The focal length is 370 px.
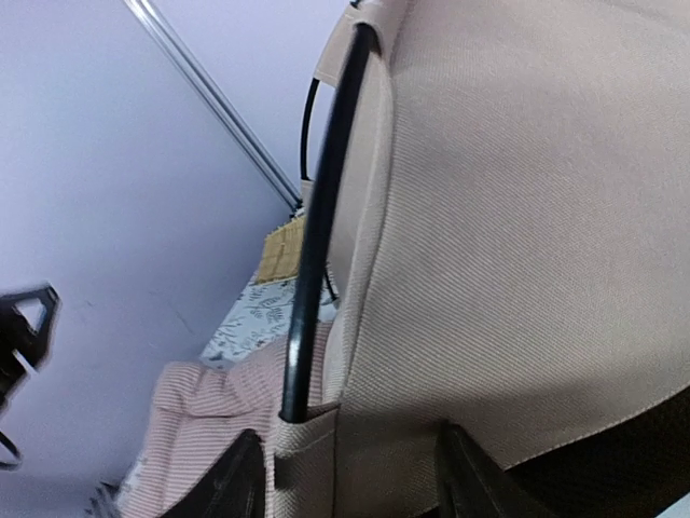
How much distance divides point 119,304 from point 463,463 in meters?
0.644

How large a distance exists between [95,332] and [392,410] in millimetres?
628

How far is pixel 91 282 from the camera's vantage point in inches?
20.32

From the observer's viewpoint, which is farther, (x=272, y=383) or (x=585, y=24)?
(x=272, y=383)

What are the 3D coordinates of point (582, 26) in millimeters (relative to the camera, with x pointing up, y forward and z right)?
(105, 120, 107)

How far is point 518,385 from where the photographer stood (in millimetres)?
98

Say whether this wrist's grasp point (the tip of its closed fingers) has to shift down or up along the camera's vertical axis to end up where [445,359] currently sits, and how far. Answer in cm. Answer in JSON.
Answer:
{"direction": "up", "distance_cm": 2.4}

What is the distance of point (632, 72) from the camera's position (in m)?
0.115

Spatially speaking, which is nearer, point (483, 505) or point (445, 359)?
point (483, 505)

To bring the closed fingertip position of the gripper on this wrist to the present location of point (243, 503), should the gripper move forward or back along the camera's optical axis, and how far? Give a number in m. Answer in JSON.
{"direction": "back", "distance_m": 0.024}

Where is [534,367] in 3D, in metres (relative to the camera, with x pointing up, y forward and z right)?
(-0.033, 0.099, 0.057)

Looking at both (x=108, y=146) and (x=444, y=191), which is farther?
(x=108, y=146)

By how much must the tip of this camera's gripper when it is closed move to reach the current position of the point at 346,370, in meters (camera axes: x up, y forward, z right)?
(0.024, -0.004, -0.002)

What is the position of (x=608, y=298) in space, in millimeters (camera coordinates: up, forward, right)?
(-14, 104, 90)

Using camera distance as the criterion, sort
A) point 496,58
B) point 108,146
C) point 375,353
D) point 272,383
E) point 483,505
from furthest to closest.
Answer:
point 108,146
point 272,383
point 496,58
point 375,353
point 483,505

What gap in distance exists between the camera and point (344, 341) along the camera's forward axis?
9.1 centimetres

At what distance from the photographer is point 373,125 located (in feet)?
0.314

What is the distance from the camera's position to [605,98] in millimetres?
116

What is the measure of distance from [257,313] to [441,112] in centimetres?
54.6

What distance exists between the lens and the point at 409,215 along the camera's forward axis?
0.100 m

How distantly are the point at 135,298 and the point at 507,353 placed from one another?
643 millimetres

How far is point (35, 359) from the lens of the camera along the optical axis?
205 millimetres

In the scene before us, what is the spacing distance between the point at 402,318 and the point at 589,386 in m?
0.075

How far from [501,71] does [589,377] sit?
111 mm

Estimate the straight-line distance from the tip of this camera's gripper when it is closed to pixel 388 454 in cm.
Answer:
1.1

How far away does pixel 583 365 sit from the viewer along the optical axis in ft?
0.333

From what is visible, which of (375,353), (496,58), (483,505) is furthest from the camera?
(496,58)
